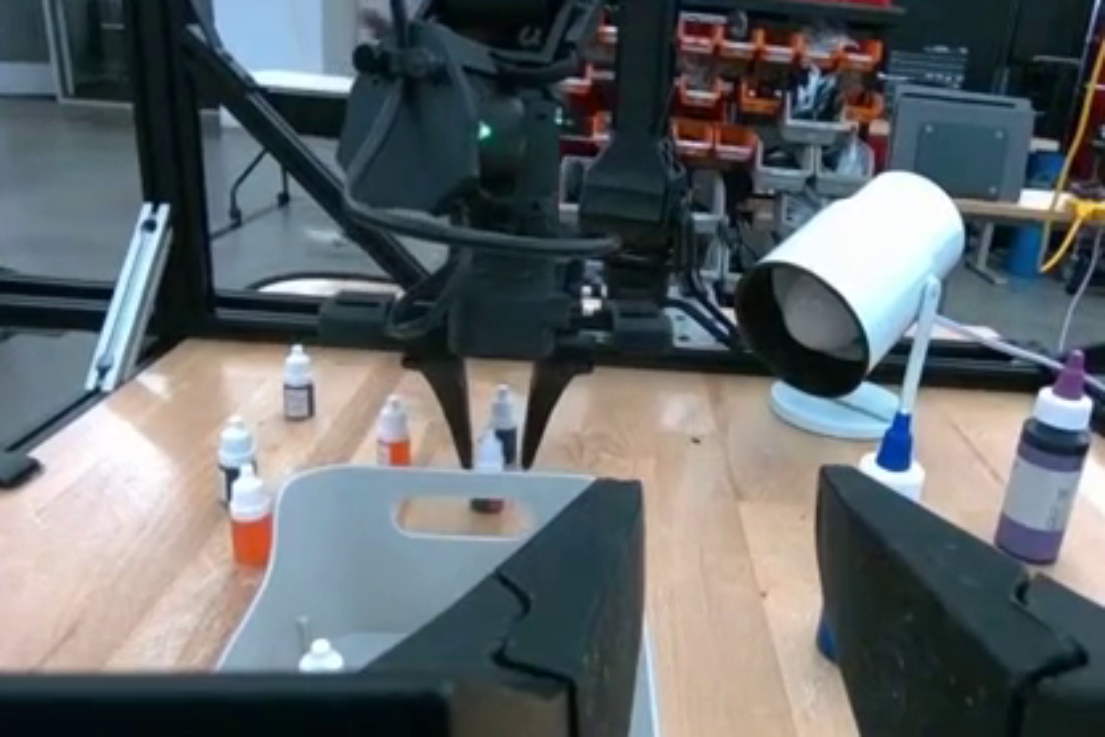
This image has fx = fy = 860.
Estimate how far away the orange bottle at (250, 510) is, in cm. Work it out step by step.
Physical size: about 4.8 cm
Edge pixels: (250, 465), (250, 566)
Apparent size = 566 - 465 = 101 px
Distance = focal length * physical size / apparent size = 860 * 4.8 / 101 = 40.9 cm
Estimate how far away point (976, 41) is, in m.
3.453
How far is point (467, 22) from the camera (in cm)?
38.4
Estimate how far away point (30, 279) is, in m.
0.712
